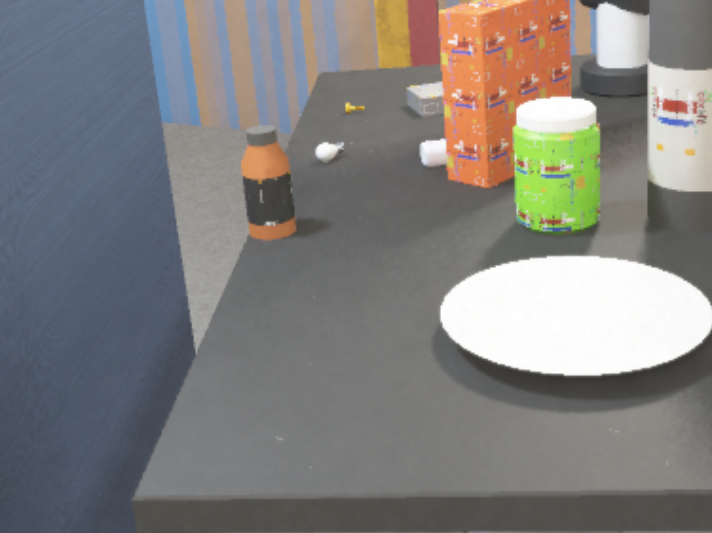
**Estimate the camera's range to the plate located at column 576, row 315.**
about 88.4 centimetres

**Estimate the camera's range to the bottle located at column 699, row 71.**
about 96.8 centimetres

**Estimate the camera's range to the box located at column 500, row 74.**
about 115.2 centimetres

**Estimate the camera's range to the surface at column 703, row 205.**
about 101.8 centimetres

**Estimate the camera's range to the surface at column 676, row 152.**
about 100.7 centimetres

**Estimate the camera's range to the surface at column 393, row 162.**
about 129.4 centimetres

**the depth at the surface at column 580, row 95?**
about 149.2 centimetres

**the depth at the surface at column 703, row 6?**
about 94.5 centimetres

